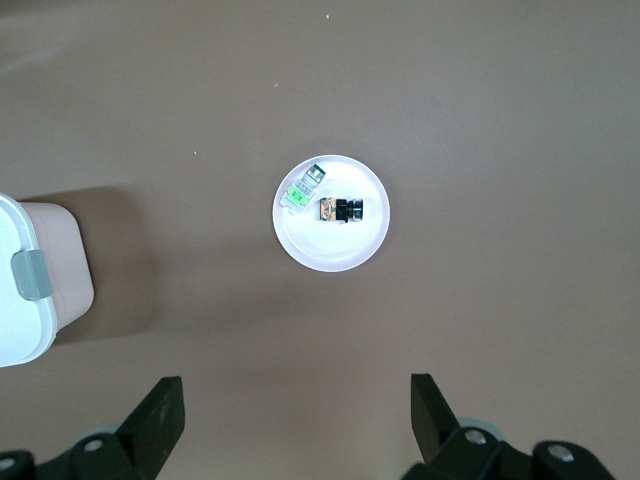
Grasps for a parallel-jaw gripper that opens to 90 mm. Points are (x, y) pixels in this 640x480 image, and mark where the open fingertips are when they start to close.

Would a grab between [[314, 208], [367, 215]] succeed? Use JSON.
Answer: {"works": true}

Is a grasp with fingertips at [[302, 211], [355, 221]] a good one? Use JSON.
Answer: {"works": false, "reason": "finger_hits_object"}

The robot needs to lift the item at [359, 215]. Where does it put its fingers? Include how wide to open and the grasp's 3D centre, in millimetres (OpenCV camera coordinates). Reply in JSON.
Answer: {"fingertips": [[340, 227], [341, 192]], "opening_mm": 56, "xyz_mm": [30, -50, 617]}

